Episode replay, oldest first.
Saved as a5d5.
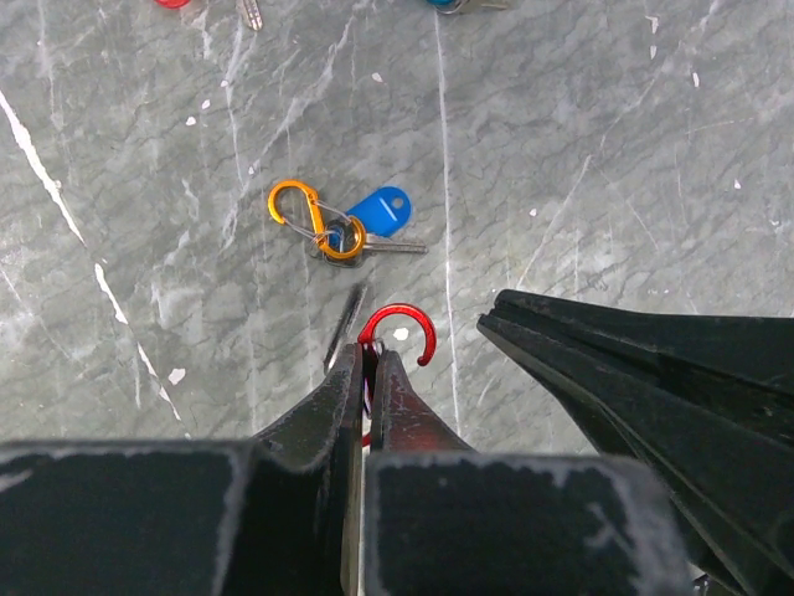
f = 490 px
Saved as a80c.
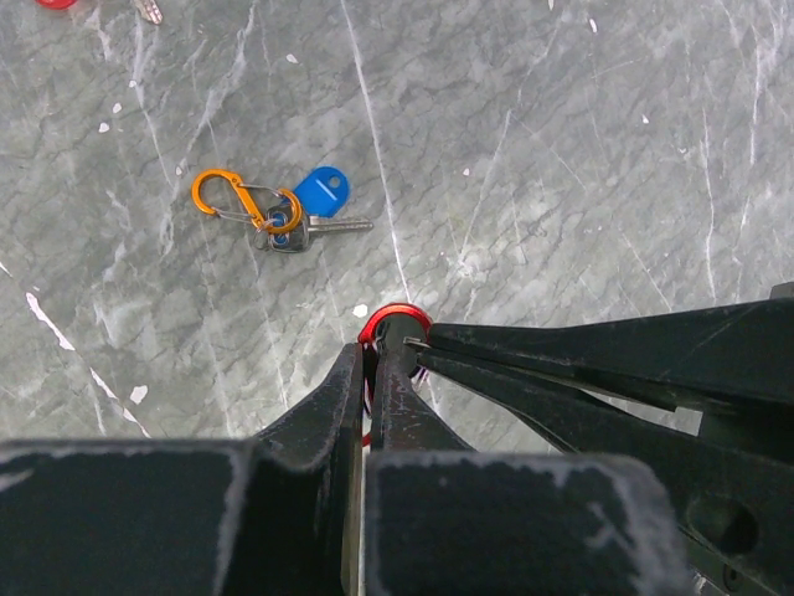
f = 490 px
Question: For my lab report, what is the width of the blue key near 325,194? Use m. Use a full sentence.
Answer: The estimated width of the blue key near 325,194 is 0.027 m.

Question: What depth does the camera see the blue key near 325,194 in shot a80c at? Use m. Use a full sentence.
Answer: The camera's distance to the blue key near 325,194 in shot a80c comes out to 0.246 m.

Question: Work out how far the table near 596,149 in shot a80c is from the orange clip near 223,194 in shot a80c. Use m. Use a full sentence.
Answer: The table near 596,149 in shot a80c and the orange clip near 223,194 in shot a80c sit about 0.221 m from each other.

